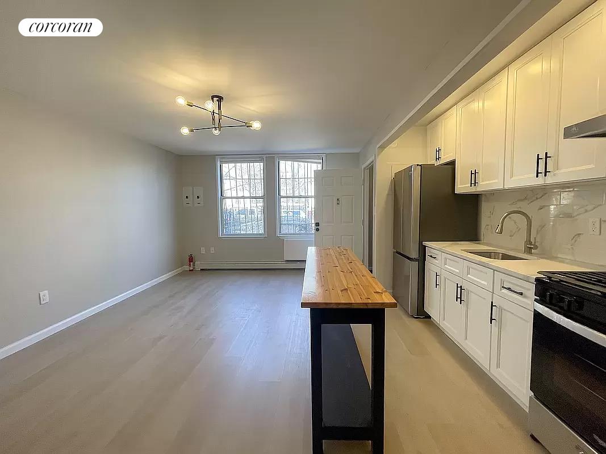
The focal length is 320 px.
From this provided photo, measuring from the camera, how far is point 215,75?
2.58 metres

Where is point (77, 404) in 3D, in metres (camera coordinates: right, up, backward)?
(-1.50, -1.18, -2.12)

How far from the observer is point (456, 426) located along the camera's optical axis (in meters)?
1.88

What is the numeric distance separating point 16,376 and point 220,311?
1.92m

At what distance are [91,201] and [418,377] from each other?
405cm

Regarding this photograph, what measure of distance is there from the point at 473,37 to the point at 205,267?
5.97 meters

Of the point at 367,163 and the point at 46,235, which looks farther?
the point at 367,163

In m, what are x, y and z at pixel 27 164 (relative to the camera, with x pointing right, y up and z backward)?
(-2.65, 0.60, -3.07)

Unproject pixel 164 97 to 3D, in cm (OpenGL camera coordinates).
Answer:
(-133, 124, -306)

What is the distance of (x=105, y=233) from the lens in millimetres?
4164

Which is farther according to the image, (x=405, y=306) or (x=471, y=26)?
(x=405, y=306)

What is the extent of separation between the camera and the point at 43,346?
302cm

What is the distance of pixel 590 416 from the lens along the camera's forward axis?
1353 mm

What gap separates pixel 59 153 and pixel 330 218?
411cm

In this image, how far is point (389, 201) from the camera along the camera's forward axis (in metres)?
4.50

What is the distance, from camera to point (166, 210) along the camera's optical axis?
595cm

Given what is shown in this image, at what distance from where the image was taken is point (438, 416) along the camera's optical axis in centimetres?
197

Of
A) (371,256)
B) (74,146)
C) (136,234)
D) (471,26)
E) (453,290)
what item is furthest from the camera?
(371,256)

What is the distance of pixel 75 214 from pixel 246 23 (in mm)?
3077

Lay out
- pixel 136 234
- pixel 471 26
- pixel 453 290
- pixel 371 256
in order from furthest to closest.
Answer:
pixel 371 256
pixel 136 234
pixel 453 290
pixel 471 26

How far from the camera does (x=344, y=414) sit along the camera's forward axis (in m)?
1.74

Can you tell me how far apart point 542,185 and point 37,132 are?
4430 mm

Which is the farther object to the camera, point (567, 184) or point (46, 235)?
point (46, 235)
